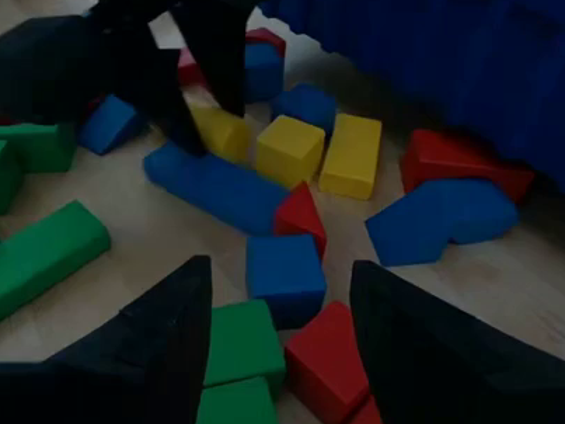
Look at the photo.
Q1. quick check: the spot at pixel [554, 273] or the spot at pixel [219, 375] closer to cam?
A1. the spot at pixel [219, 375]

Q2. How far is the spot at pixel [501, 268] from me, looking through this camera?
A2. approx. 24.0 centimetres

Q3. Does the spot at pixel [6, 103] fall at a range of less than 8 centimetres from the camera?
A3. no

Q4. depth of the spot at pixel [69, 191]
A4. approx. 25.2 centimetres

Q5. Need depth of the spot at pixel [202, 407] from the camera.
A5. approx. 15.1 centimetres

